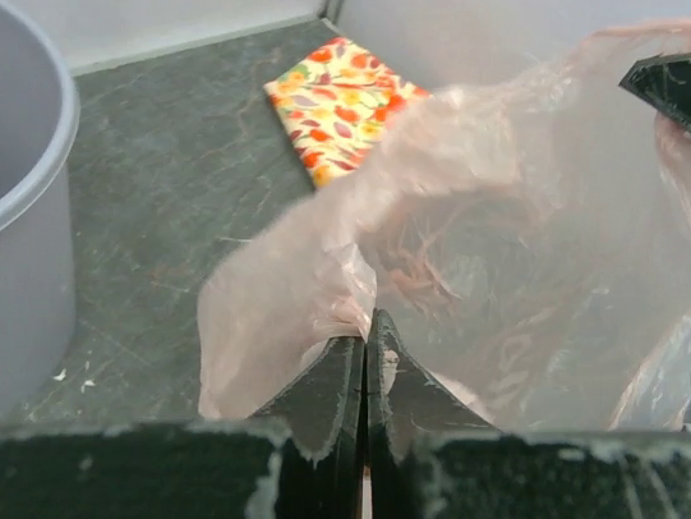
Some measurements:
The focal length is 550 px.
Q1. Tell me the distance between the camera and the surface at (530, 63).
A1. About 72cm.

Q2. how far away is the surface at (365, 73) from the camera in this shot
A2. About 83cm.

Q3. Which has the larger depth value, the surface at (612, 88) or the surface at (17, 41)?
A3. The surface at (17, 41).

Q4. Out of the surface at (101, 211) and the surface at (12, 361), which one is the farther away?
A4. The surface at (101, 211).

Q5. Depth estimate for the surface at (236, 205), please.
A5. About 66cm.

